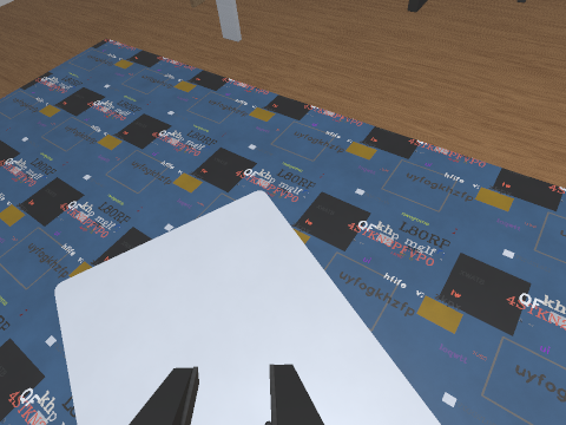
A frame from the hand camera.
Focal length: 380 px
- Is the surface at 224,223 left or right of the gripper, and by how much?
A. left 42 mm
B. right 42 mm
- A.
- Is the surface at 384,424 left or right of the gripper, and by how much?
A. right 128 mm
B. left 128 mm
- A.
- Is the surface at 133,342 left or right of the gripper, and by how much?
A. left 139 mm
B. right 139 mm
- A.
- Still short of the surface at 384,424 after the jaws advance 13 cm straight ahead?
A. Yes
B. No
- A.
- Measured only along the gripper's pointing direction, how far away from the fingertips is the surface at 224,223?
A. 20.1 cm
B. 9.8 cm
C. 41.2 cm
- C.
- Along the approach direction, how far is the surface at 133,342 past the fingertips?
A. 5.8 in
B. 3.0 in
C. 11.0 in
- C.
